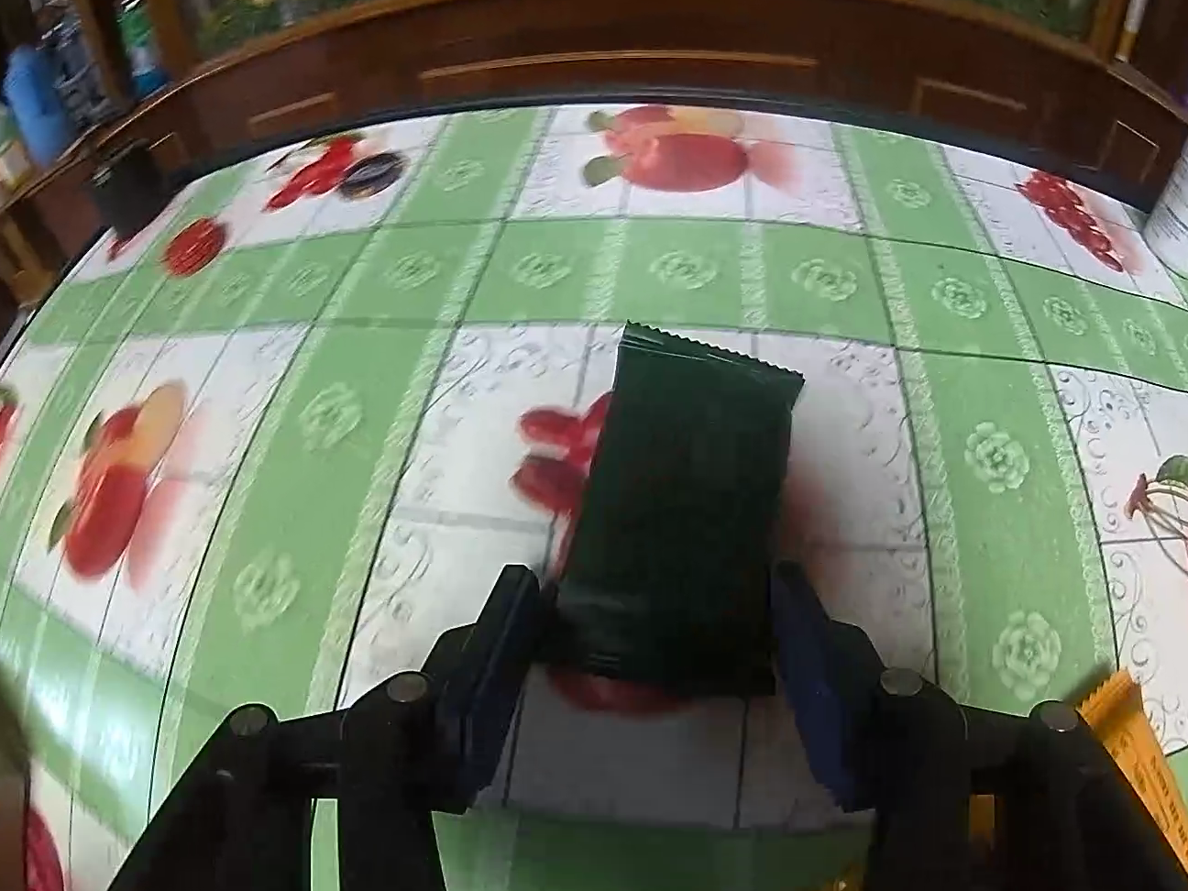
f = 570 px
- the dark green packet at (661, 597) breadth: 4.1 cm.
